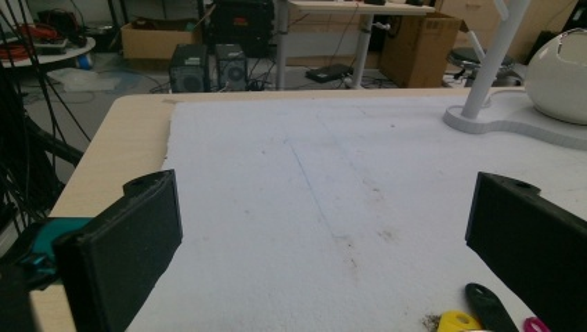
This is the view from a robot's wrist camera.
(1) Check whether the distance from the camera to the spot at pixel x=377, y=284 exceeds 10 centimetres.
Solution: yes
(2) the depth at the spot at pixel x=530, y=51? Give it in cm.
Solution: The camera is 262.4 centimetres from the spot at pixel x=530, y=51.
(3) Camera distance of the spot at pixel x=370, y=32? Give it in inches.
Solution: The depth is 75.5 inches.
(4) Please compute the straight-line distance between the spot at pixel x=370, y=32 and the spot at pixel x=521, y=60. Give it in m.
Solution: Straight line: 1.949 metres.
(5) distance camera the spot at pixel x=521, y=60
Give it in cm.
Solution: Roughly 286.4 centimetres.
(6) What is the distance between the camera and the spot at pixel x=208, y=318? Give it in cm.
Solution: 17.5 centimetres, roughly.
